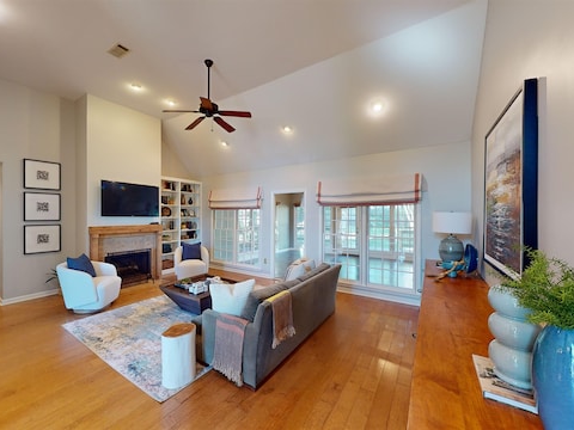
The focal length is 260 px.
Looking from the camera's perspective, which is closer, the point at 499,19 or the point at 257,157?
the point at 499,19

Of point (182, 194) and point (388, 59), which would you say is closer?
point (388, 59)

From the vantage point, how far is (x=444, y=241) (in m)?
3.61

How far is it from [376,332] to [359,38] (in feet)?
11.9

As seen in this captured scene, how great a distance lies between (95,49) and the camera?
3165mm

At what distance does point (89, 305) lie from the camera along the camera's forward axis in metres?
3.44

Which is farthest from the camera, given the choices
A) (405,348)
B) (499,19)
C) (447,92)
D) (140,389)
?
(447,92)

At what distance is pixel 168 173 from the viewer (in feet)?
20.9

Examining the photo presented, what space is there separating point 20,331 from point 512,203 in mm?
5187

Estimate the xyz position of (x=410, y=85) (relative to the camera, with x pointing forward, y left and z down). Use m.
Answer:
(3.73, -1.60, -1.73)

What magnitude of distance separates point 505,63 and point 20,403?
4707 mm

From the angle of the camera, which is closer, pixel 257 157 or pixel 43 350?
pixel 43 350

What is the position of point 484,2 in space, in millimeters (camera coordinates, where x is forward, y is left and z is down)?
(2826, -1894, -2080)

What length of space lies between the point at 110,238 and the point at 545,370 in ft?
18.6

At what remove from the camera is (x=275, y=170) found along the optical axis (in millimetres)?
6024

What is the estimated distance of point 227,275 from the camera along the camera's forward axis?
20.4 ft

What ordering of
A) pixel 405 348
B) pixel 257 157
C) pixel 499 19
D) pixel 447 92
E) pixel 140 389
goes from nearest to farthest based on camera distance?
pixel 140 389
pixel 499 19
pixel 405 348
pixel 447 92
pixel 257 157

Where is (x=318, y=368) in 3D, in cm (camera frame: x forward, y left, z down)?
(264, -28, 152)

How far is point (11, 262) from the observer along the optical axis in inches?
147

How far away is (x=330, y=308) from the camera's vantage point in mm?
3944

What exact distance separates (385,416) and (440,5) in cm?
378

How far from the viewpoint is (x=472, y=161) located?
4.13 meters

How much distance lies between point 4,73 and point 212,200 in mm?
4451
